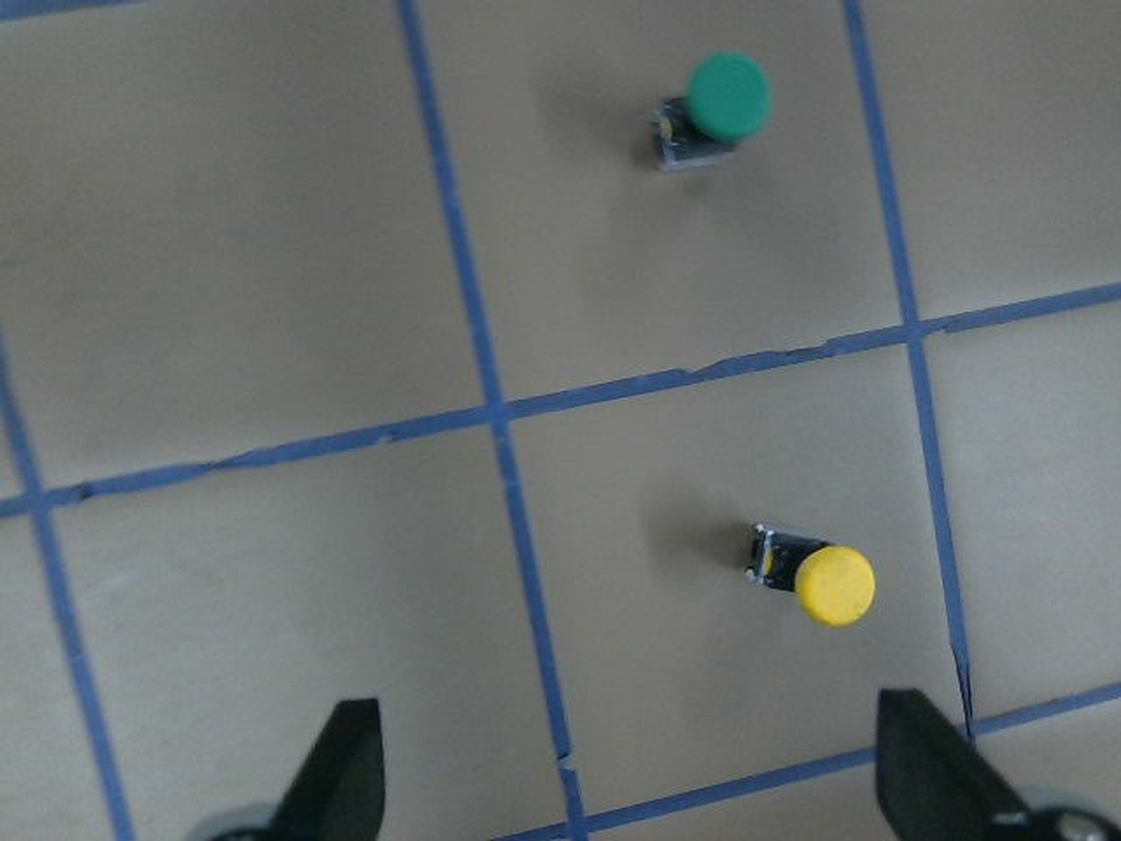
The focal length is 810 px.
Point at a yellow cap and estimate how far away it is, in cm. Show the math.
Position in the image: (834, 579)
Endpoints: (835, 545), (835, 626)
Size in the image = 626 - 545 = 81 px
True size: about 3.7 cm
Distance from the camera = focal length * true size / size in the image = 810 * 3.7 / 81 = 37.0 cm
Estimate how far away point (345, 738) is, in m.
0.129
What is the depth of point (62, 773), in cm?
42.4
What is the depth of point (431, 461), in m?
0.435
